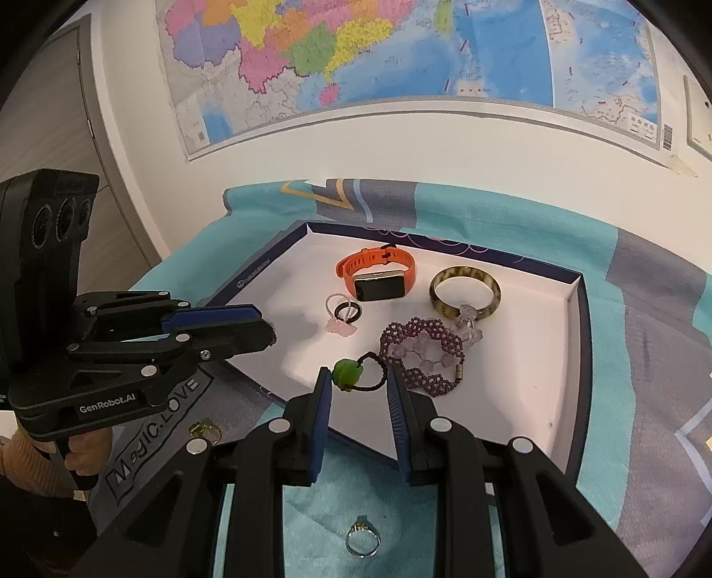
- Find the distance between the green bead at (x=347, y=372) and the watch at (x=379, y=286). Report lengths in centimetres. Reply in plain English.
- The distance from the green bead at (x=347, y=372) to the watch at (x=379, y=286) is 11.2 cm.
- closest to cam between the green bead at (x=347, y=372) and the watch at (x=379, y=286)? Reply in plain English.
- In the comparison between the green bead at (x=347, y=372) and the watch at (x=379, y=286), the closer to the camera is the green bead.
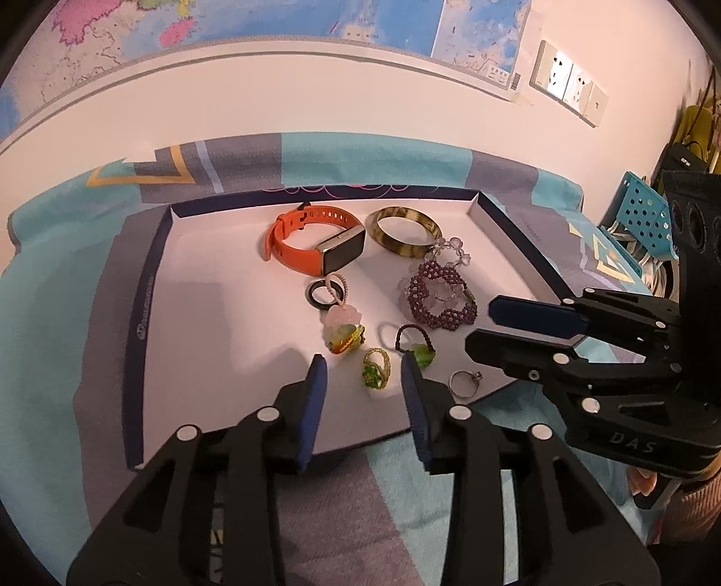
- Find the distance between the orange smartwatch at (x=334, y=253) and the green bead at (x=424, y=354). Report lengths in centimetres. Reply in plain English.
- The distance from the orange smartwatch at (x=334, y=253) to the green bead at (x=424, y=354) is 8.4 cm.
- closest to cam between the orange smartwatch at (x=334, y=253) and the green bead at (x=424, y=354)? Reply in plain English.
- In the comparison between the orange smartwatch at (x=334, y=253) and the green bead at (x=424, y=354), the closer to the camera is the green bead.
